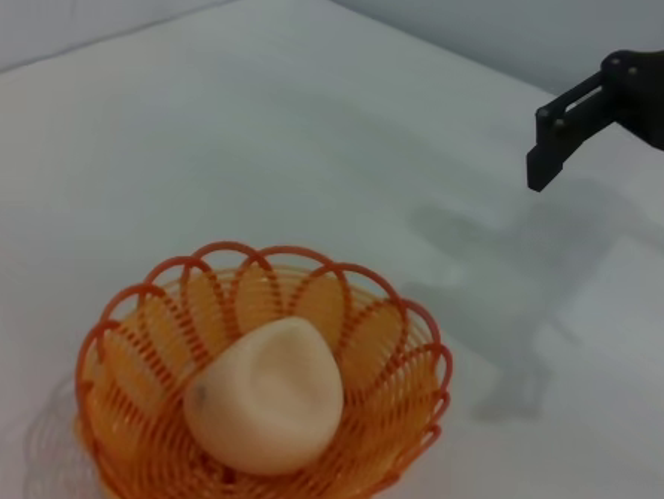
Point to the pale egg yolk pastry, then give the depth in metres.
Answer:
(264,396), 0.332 metres

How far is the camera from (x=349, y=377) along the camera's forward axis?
40.0 centimetres

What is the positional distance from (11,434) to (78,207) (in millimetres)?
167

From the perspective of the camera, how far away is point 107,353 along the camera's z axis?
330 mm

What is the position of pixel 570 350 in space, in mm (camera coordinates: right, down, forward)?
(131, 56, 503)

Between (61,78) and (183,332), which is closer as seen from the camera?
(183,332)

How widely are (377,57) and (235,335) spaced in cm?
48.1

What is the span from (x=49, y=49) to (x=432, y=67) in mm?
357

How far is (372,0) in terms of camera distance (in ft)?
2.998

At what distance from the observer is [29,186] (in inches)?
18.86

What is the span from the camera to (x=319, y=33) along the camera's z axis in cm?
82.3

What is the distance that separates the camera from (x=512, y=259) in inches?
22.46

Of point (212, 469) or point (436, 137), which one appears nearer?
point (212, 469)

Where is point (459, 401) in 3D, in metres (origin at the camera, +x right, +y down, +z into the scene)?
(0.061, 0.073, 0.436)

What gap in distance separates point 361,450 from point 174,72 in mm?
389

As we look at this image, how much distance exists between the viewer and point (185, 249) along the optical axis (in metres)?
0.474

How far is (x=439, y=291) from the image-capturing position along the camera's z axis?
20.23 inches

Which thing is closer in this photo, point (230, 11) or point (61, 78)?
point (61, 78)
